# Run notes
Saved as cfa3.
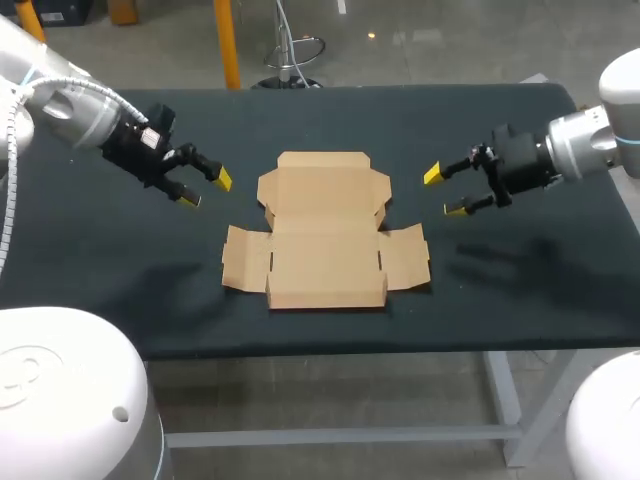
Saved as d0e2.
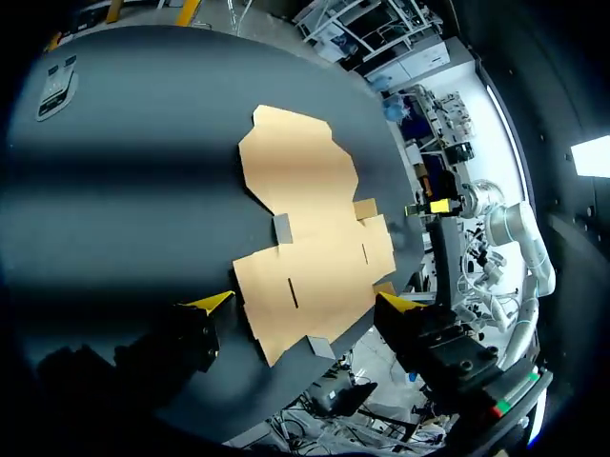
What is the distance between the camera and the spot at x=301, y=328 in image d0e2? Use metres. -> 0.256 m.
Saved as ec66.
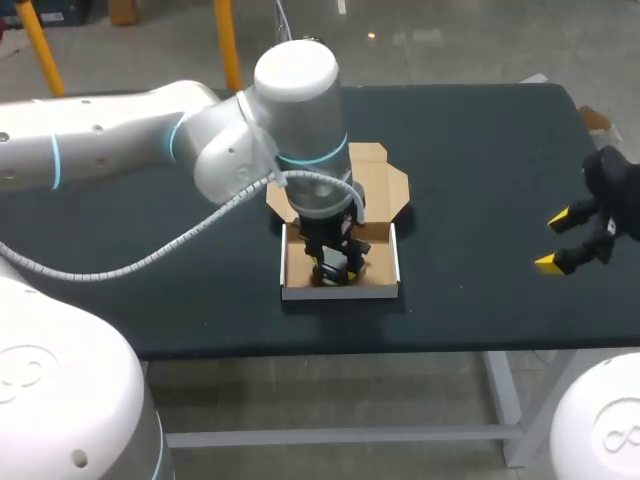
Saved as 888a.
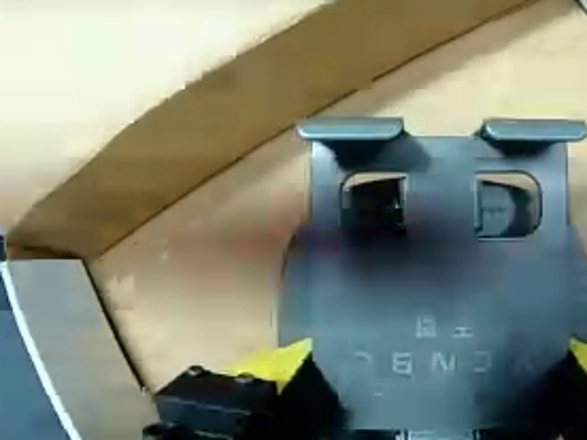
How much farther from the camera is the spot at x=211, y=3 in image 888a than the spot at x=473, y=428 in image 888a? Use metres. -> 0.049 m.
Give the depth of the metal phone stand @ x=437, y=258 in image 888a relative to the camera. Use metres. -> 0.092 m.
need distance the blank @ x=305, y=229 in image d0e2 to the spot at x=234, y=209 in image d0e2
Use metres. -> 0.110 m.
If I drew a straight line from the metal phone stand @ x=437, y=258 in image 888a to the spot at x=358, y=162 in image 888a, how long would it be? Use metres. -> 0.027 m.
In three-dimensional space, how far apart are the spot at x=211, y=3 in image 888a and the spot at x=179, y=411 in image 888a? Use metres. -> 0.123 m.
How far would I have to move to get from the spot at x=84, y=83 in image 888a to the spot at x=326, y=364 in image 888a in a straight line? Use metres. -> 0.131 m.
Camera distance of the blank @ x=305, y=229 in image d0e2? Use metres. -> 0.297 m.
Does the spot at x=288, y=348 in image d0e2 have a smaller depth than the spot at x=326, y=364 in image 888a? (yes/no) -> No.
